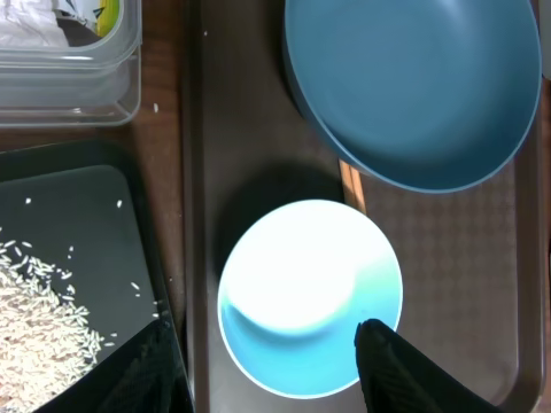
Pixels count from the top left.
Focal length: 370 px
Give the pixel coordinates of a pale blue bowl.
(308, 291)
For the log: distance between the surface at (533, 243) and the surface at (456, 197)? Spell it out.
nine centimetres
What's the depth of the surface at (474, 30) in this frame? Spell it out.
thirty centimetres
